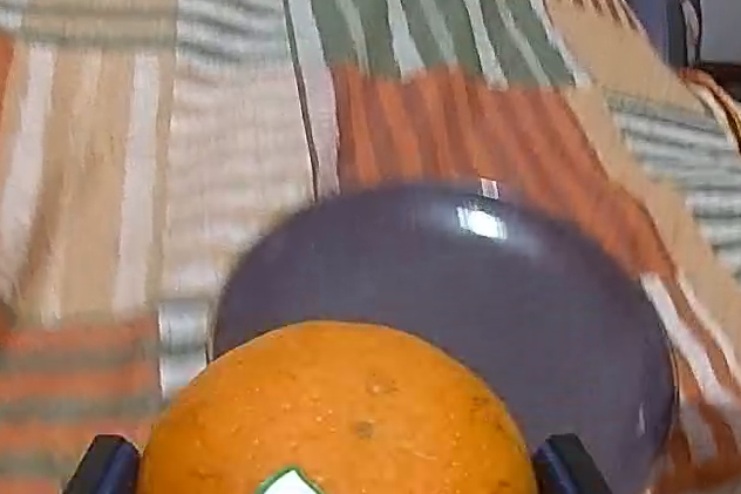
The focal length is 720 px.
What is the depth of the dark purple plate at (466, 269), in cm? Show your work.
Physical size ~ 18.9 cm
Edges: (263, 237), (672, 382)
Size in pixels = sqrt((672 - 263)**2 + (382 - 237)**2) = 434 px
Depth = focal length * physical size / size in pixels = 720 * 18.9 / 434 = 31.4 cm
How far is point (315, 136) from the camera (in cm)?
39.0
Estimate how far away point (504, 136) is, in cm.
42.8
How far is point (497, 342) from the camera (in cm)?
30.7
